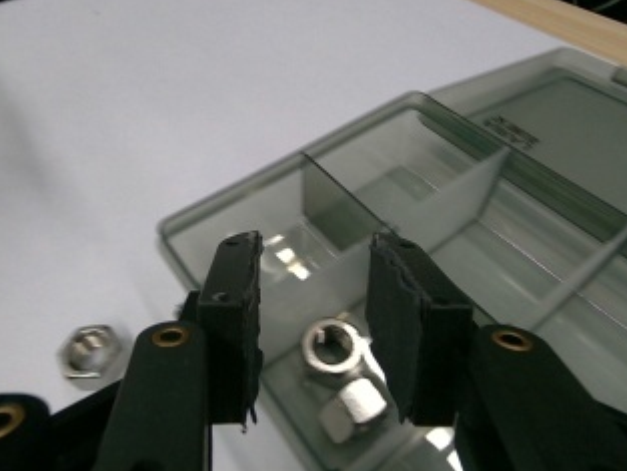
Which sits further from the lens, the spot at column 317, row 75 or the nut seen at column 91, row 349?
The spot at column 317, row 75.
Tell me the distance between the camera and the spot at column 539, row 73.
253 millimeters.
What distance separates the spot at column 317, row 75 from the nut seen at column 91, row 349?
204 millimeters.
